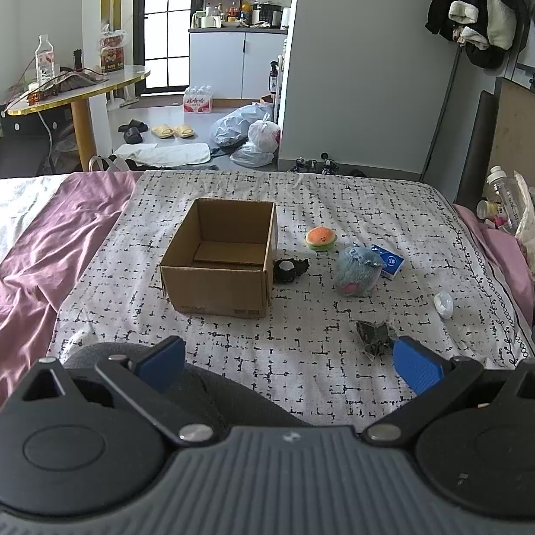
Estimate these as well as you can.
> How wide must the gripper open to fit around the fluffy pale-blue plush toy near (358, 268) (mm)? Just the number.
70
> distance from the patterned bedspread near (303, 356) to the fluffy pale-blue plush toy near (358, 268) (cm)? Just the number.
16.0
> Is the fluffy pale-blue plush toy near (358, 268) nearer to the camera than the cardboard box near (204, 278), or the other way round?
cardboard box
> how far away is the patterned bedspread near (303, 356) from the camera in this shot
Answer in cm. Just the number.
44.1
